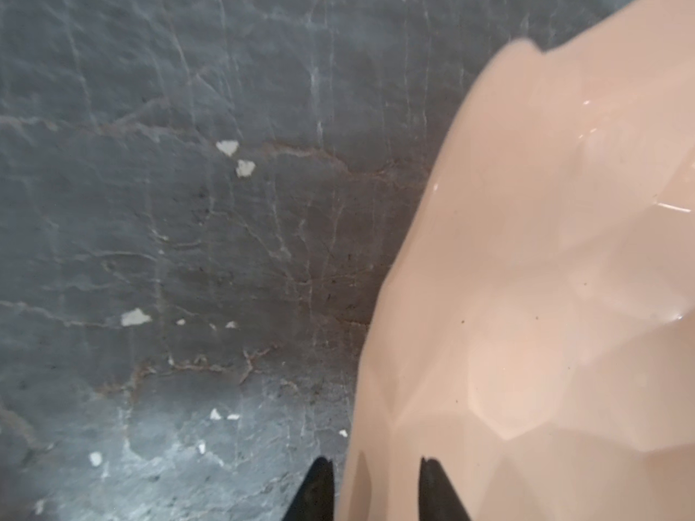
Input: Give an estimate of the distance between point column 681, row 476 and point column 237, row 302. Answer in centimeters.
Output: about 23.3 cm
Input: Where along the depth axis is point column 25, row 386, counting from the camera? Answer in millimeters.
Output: about 103 mm
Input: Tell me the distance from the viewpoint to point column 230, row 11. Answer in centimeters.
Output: about 11.4 cm
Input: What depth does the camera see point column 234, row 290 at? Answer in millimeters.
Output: about 121 mm
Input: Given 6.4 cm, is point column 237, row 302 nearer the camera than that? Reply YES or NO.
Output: NO
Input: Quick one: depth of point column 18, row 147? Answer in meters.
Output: about 0.099 m
